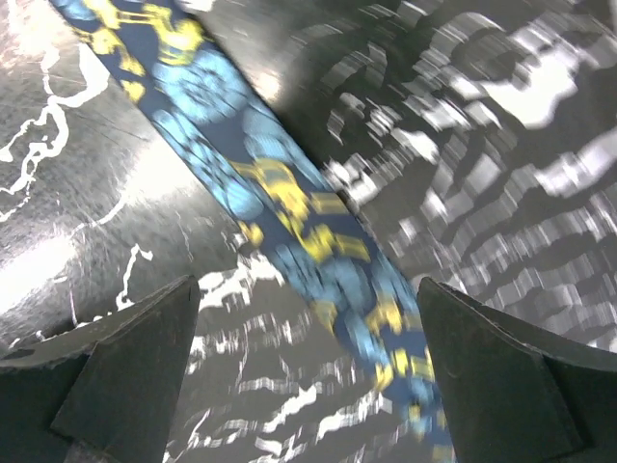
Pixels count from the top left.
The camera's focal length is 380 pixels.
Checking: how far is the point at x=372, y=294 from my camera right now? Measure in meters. 0.232 meters
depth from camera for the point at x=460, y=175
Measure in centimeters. 20.5 centimeters
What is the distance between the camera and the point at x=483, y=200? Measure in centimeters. 21.2 centimeters
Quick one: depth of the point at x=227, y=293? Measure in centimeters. 23.1 centimeters
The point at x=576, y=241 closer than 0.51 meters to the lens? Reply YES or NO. YES
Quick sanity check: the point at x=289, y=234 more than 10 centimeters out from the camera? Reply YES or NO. YES
